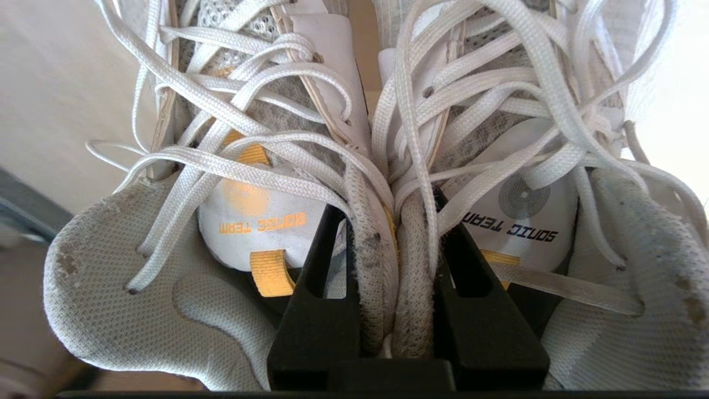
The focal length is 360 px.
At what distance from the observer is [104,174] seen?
2.244 ft

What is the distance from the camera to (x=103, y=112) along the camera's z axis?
0.555 m

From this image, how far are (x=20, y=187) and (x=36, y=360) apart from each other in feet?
1.187

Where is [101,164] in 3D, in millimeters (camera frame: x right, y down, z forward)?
(-476, -67, 661)

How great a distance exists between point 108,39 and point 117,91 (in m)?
0.084

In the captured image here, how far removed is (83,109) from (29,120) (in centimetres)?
14.6

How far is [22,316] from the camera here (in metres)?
0.761

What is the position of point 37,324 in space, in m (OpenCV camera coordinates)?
(-0.690, 0.268, 0.768)

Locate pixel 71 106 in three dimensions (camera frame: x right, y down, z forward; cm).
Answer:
(-45.2, -14.9, 56.1)

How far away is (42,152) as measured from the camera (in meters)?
0.673

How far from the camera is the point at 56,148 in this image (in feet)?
2.142

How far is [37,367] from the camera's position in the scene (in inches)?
28.89

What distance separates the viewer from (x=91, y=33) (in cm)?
45.0

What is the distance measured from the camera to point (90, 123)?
0.580 meters

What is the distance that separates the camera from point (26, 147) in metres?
0.675

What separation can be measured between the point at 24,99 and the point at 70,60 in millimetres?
164

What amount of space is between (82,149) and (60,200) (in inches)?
10.16

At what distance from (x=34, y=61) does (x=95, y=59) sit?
11.2cm
